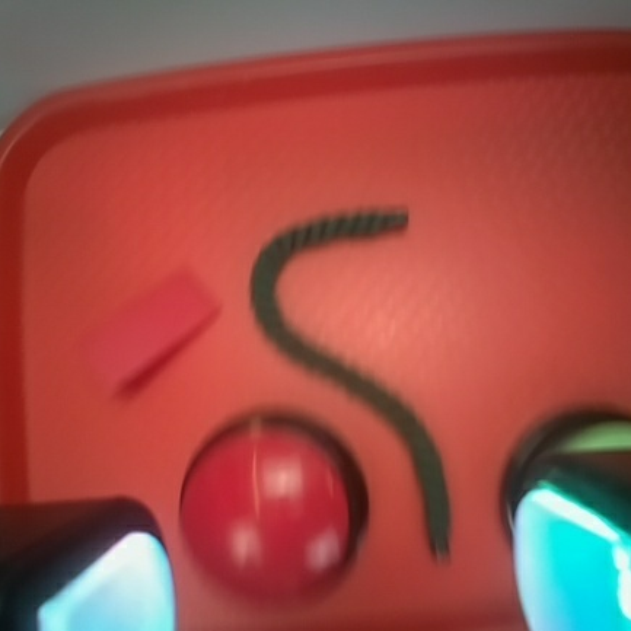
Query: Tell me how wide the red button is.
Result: Approx. 0.078 m
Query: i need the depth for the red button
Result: Approx. 0.200 m
